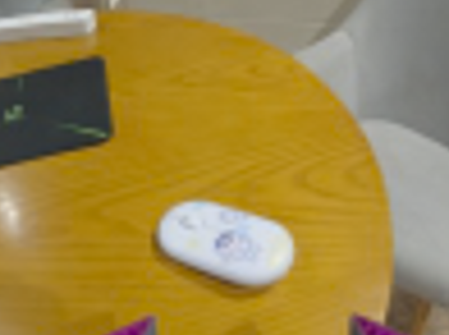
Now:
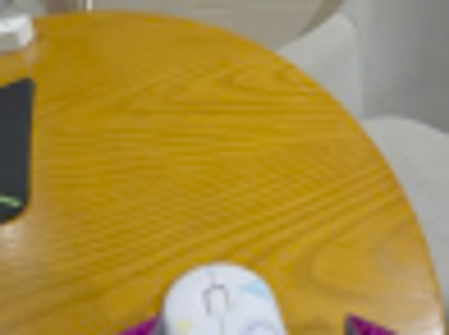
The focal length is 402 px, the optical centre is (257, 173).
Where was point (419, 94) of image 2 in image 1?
[405, 102]
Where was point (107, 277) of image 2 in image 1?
[173, 176]
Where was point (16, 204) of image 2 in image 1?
[102, 135]
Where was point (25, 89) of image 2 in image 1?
[98, 63]
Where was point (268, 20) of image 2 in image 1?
[279, 32]
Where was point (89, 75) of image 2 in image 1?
[149, 58]
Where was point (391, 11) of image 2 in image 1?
[385, 30]
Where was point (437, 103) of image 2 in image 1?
[421, 111]
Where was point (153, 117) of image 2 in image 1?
[200, 88]
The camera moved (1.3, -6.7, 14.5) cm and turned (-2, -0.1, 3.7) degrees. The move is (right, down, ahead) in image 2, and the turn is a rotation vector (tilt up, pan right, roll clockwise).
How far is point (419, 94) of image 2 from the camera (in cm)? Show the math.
Same point in image 1: (405, 102)
Lens distortion: too large to triangulate
Depth by eye ≈ 84.8 cm
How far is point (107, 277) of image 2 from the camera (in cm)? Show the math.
Same point in image 1: (173, 176)
Lens distortion: too large to triangulate
Depth by eye ≈ 22.4 cm
